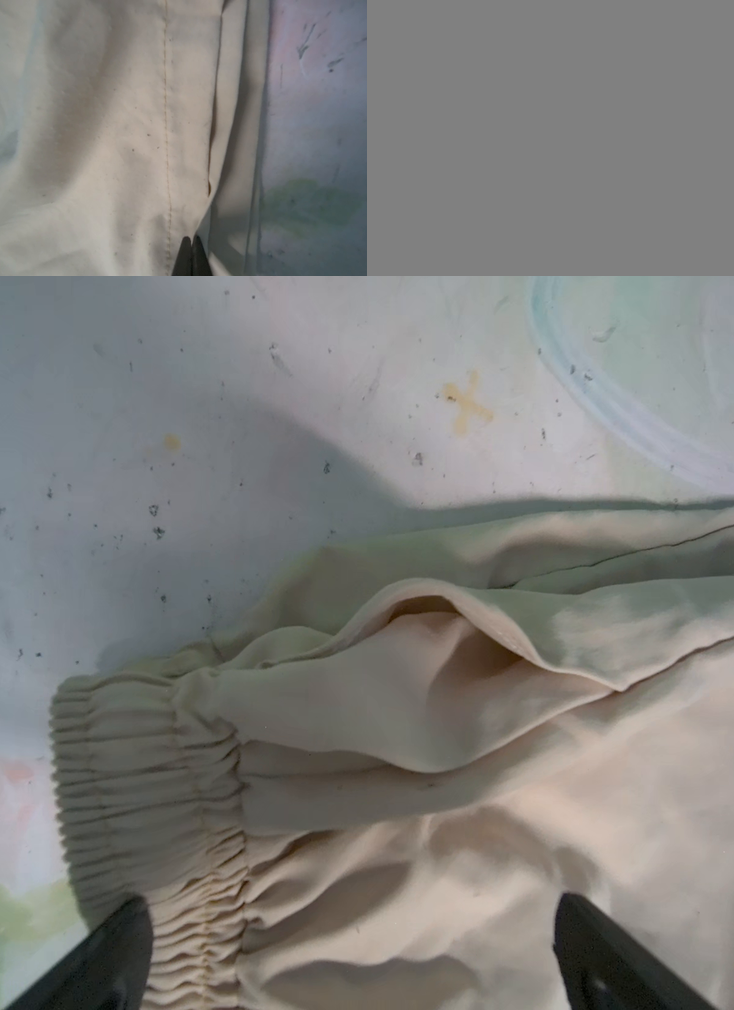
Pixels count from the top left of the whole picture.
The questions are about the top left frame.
Give the sideways, vertical and forward/back distances from the fingertips to the pale beige cloth shorts at [79, 125].
5.9 cm left, 5.8 cm up, 2.5 cm forward.

